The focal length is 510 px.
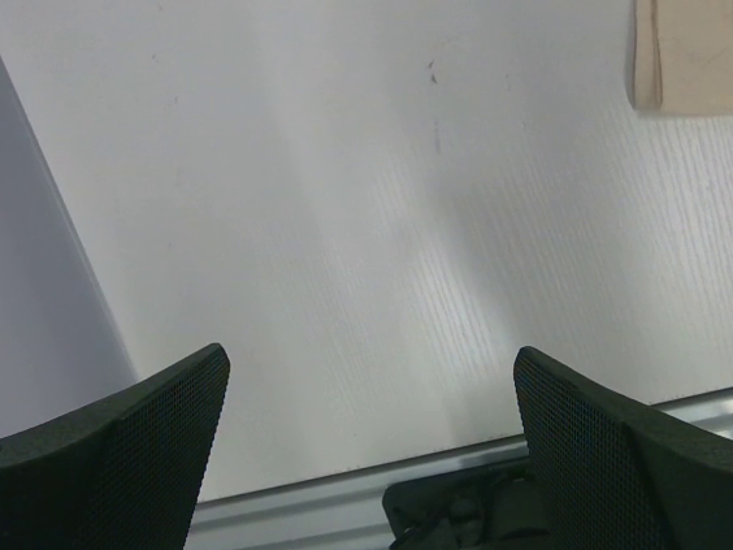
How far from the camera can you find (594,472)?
9.3 cm

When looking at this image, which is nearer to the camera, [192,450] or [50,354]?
[192,450]

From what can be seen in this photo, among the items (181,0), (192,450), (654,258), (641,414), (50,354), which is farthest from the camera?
(50,354)

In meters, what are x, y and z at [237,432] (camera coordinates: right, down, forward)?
(-0.100, 0.122, 0.390)

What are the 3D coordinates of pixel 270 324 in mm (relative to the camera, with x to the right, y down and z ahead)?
(-68, 36, 365)

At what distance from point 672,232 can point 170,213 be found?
32.8 cm

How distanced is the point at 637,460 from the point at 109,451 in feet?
0.280

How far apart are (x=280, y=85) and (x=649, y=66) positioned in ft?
0.714

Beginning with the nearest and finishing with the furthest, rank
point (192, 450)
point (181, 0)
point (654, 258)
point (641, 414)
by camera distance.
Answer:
point (641, 414)
point (192, 450)
point (654, 258)
point (181, 0)

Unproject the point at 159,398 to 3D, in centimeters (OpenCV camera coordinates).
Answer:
(-4.2, 2.5, 10.2)

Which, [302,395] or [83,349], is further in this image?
[83,349]

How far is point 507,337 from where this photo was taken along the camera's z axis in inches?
12.88

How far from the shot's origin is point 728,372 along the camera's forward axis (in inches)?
11.81

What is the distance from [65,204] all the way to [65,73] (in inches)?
3.70

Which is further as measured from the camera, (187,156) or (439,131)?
(187,156)

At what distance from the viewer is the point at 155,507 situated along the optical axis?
100 mm

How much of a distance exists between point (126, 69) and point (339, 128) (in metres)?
0.158

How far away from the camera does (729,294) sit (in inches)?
11.47

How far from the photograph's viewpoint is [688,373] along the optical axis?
0.305m

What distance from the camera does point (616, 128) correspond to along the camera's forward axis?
0.288m

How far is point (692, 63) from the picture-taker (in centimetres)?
27.0

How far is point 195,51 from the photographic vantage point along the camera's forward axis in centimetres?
33.7

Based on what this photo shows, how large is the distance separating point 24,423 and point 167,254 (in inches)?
6.06
